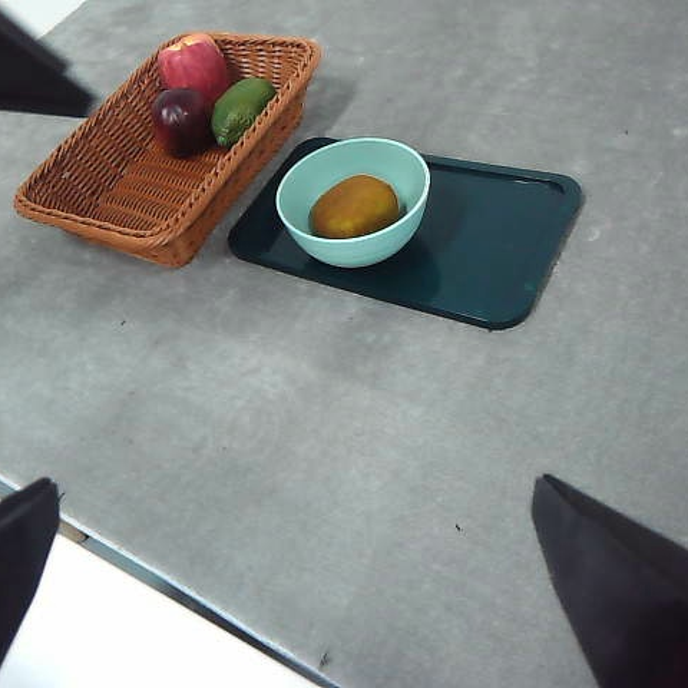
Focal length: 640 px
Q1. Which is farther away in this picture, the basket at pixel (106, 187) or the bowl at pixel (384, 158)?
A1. The basket

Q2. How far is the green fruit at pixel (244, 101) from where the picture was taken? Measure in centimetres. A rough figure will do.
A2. 61 cm

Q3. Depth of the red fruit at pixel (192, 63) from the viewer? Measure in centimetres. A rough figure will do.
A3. 65 cm

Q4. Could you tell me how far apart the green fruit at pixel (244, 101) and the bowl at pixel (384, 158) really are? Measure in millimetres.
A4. 164 mm

